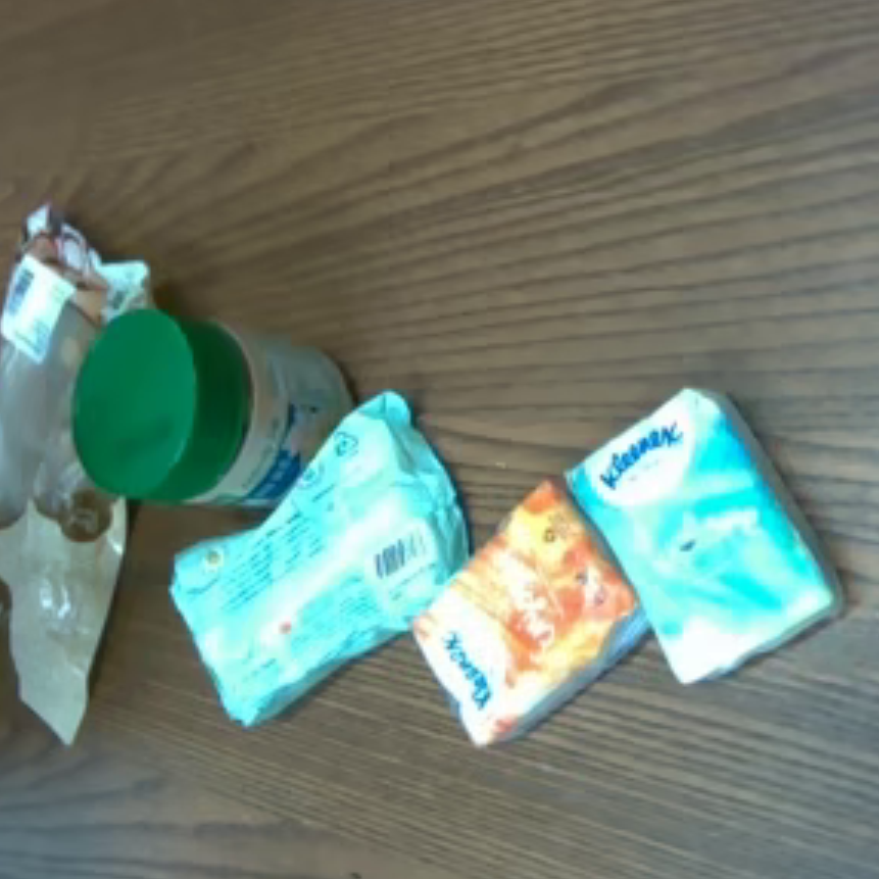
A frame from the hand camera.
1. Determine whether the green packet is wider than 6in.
no
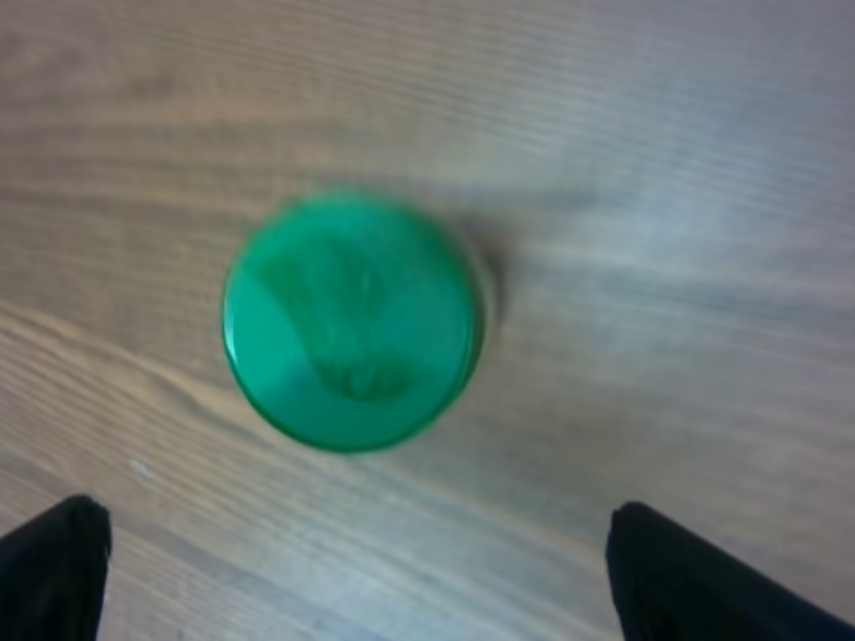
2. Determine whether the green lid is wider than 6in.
no
